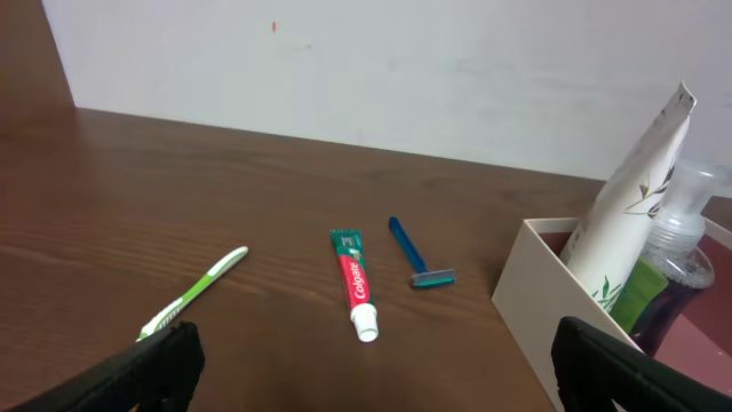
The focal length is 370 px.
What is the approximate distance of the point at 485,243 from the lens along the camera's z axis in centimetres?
42.5

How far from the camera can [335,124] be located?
61.0 cm

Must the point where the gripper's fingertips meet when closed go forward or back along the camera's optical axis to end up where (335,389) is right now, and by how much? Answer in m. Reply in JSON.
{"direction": "forward", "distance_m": 0.162}

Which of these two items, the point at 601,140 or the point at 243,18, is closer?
the point at 243,18

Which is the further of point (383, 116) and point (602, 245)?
point (383, 116)

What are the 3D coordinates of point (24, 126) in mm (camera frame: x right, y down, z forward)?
(-523, -122, 557)

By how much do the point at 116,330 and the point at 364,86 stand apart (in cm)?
44.6

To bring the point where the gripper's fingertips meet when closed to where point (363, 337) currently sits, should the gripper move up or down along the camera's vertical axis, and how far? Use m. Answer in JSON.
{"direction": "down", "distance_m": 0.066}

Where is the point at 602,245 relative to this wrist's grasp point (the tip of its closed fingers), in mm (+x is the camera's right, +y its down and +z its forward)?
(157, -8, 152)

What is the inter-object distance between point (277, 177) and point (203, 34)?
0.861 ft

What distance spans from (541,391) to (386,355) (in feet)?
0.382

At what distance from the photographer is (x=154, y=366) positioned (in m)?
0.075

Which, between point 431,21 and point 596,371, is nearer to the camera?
point 596,371

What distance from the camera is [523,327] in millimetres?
301

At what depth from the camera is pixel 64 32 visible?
57.9 cm

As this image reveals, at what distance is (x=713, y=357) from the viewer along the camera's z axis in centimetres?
31.5

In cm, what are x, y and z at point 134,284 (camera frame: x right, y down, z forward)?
(-20.3, 6.7, 31.8)

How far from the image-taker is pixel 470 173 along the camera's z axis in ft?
1.907

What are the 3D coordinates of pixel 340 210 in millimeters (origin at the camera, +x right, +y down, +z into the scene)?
(-36, 3, 452)

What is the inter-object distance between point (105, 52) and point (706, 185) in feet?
2.524

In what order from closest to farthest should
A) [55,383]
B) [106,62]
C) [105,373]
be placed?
[105,373], [55,383], [106,62]

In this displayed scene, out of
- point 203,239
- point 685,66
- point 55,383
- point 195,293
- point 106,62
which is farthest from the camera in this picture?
point 106,62

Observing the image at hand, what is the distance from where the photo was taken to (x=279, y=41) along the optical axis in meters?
0.552

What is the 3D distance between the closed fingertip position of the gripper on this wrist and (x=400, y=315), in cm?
23.5

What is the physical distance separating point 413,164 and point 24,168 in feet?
1.691

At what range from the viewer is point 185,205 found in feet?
1.400

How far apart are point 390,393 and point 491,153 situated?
0.450 meters
